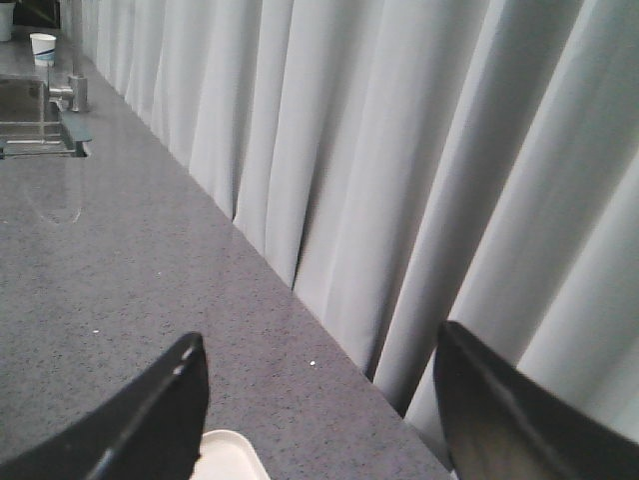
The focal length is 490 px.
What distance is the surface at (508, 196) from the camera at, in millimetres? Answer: Approximately 477 mm.
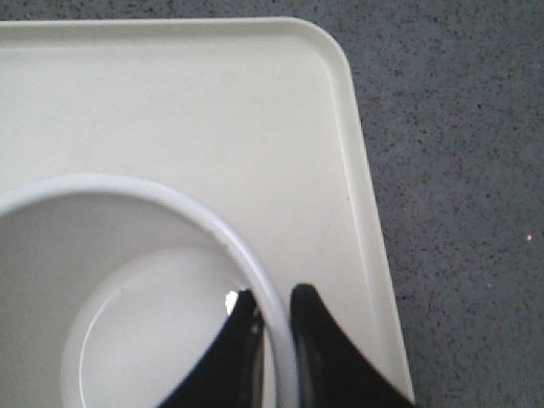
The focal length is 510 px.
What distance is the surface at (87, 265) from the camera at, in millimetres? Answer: Approximately 149 mm.
